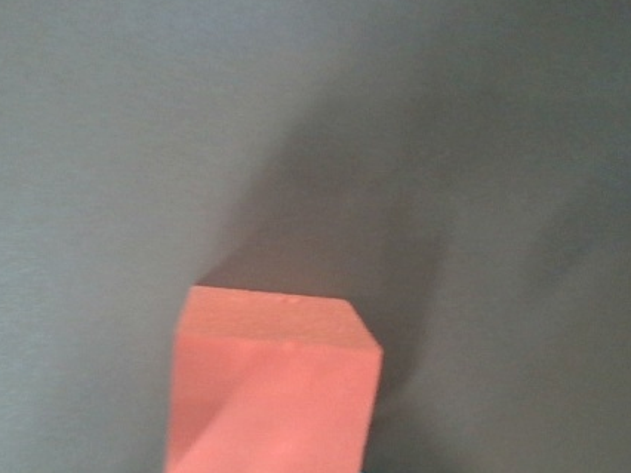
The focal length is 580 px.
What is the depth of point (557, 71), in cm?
20.6
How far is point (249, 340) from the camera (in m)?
0.164
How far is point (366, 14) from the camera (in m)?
0.194
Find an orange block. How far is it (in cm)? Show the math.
Location: (276, 371)
Edge pixels: (171, 404), (369, 420)
Size in the image = √((369 - 171)² + (420 - 404)²) = 199 px
Real size ≈ 5.9 cm
Depth = focal length · real size / size in the image = 580 · 5.9 / 199 = 17.2 cm
